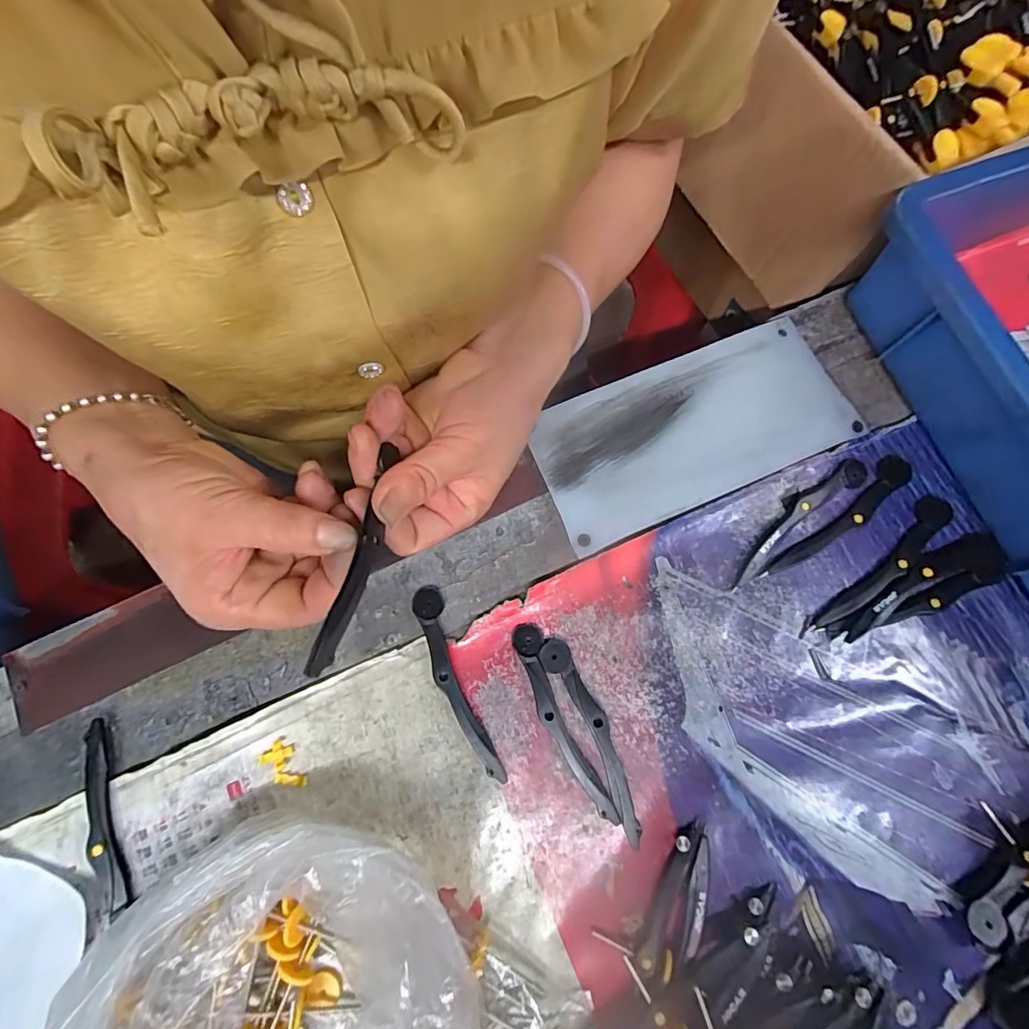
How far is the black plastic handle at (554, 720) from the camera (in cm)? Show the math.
Edges: (523, 624), (606, 820)
Physical size ≈ 11.9 cm
Size in pixels = sqrt((606 - 523)^2 + (820 - 624)^2) = 213 px
Focal length ≈ 510 px
Distance = focal length * physical size / size in pixels = 510 * 11.9 / 213 = 28.5 cm
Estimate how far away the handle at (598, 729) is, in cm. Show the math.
Edges: (547, 639), (641, 836)
Physical size ≈ 12.0 cm
Size in pixels = sqrt((641 - 547)^2 + (836 - 639)^2) = 218 px
Distance = focal length * physical size / size in pixels = 510 * 12.0 / 218 = 28.1 cm
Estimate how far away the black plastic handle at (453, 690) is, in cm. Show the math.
Edges: (419, 587), (487, 775)
Physical size ≈ 11.3 cm
Size in pixels = sqrt((487 - 419)^2 + (775 - 587)^2) = 200 px
Distance = focal length * physical size / size in pixels = 510 * 11.3 / 200 = 28.8 cm
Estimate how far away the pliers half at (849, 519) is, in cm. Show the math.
Edges: (773, 574), (901, 457)
Physical size ≈ 10.6 cm
Size in pixels = sqrt((901 - 773)^2 + (574 - 457)^2) = 173 px
Distance = focal length * physical size / size in pixels = 510 * 10.6 / 173 = 31.2 cm
